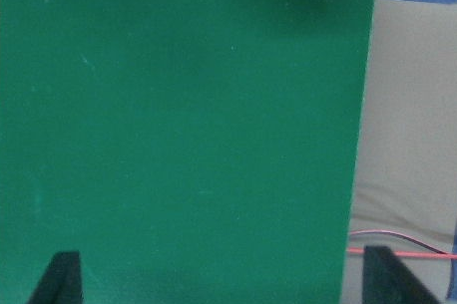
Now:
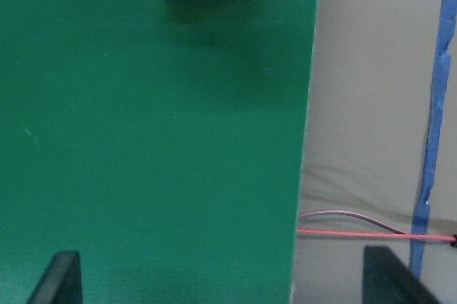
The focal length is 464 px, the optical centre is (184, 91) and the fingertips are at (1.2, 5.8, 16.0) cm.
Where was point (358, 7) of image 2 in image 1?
[405, 25]
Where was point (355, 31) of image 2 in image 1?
[401, 49]
